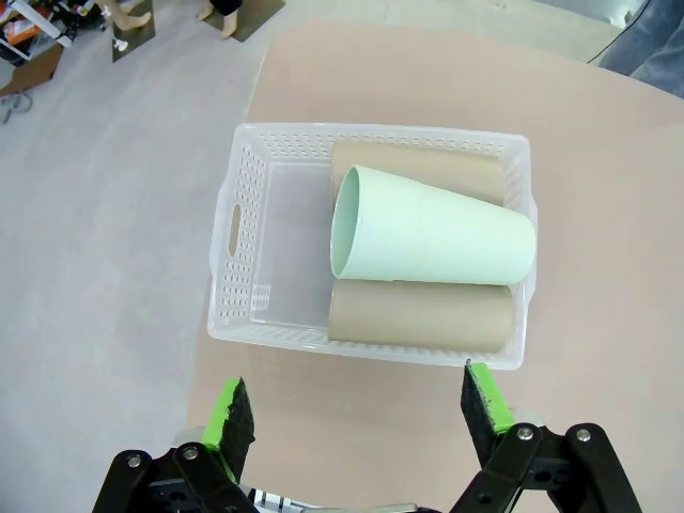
The range from the camera to point [95, 259] is 1.432 m.
Of point [33, 94] and point [126, 339], the camera is closer to point [126, 339].
The estimated depth of point [576, 177] from the camera is 0.380 m.
